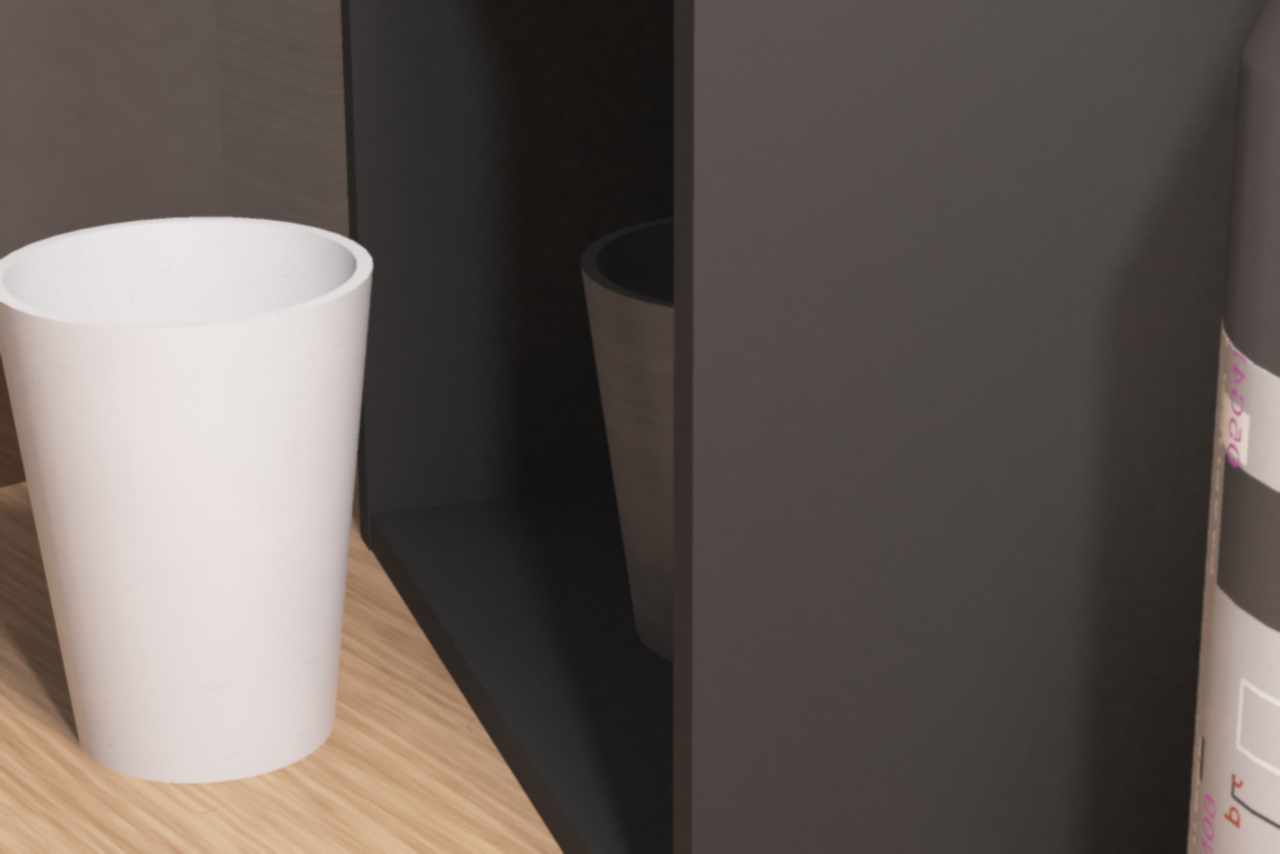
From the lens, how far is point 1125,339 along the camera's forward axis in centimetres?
48.3

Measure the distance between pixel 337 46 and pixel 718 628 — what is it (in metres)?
3.289

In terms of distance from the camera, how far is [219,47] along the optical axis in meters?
3.892

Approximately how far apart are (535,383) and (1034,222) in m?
0.258

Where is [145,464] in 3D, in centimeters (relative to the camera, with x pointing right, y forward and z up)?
(-9.3, 56.8, -0.7)

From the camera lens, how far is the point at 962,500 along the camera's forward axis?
1.586ft

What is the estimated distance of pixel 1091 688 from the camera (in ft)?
1.650

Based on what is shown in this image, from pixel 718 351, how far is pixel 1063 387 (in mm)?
60

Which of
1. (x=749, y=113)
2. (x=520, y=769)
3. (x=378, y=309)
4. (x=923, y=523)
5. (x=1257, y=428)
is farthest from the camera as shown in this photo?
(x=378, y=309)

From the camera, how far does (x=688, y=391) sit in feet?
1.524

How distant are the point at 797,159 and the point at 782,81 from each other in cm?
1.2

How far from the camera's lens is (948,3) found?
45.5 cm

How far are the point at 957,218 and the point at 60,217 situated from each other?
140.67 inches

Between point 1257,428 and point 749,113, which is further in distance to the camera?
point 749,113

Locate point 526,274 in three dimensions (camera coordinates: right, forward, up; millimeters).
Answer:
(-26, 704, 36)

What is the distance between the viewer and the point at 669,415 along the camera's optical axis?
0.602m

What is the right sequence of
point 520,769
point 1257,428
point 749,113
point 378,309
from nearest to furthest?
point 1257,428 → point 749,113 → point 520,769 → point 378,309

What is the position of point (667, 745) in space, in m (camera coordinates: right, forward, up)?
(0.005, 0.593, -0.063)

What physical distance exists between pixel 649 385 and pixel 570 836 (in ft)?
0.308

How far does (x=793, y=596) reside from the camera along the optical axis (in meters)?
0.479

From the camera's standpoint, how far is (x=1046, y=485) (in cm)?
48.7

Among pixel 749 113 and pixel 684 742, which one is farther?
pixel 684 742

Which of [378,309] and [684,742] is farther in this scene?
[378,309]
